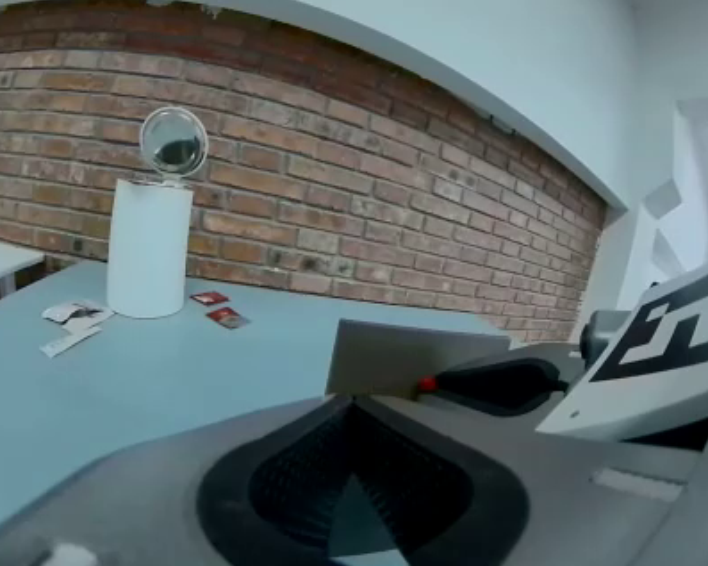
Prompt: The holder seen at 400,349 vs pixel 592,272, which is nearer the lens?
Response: the holder seen at 400,349

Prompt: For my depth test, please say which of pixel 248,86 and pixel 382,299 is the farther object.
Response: pixel 382,299

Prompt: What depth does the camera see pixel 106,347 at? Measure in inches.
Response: about 10.7 in

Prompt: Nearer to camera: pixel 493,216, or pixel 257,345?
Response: pixel 257,345

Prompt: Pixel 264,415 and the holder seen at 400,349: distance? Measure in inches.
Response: about 4.7 in

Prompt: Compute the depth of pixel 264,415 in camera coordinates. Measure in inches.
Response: about 3.6 in

